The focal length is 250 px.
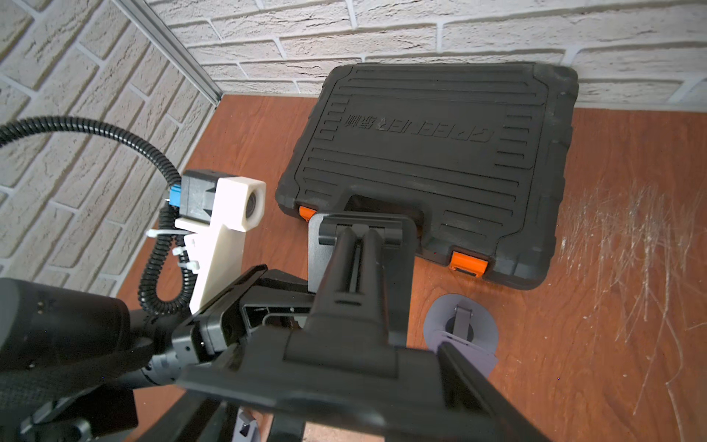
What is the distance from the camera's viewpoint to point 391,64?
1.343ft

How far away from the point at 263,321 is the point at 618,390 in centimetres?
36.7

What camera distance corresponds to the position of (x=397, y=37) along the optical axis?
0.383 meters

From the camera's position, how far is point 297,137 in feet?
1.743

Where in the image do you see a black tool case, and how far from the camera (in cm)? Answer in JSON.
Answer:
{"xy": [440, 153], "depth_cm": 32.7}

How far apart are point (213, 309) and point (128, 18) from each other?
2.254ft

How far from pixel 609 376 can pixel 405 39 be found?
0.466 m

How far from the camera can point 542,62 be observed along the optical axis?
0.349 metres

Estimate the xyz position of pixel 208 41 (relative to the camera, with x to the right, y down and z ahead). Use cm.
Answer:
(-28.6, -35.3, 53.6)

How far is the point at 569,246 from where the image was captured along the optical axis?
31.3cm

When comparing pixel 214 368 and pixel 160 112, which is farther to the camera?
pixel 160 112

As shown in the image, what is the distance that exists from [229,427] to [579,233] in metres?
0.414

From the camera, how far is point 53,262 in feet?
1.642

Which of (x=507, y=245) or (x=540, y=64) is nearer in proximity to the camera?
(x=507, y=245)

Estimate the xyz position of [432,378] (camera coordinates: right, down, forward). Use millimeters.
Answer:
(23, 37, 61)

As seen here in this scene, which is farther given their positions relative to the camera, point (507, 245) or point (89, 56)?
point (89, 56)

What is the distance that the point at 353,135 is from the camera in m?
0.382

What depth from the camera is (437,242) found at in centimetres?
28.9

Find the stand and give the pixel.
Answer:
(359, 267)
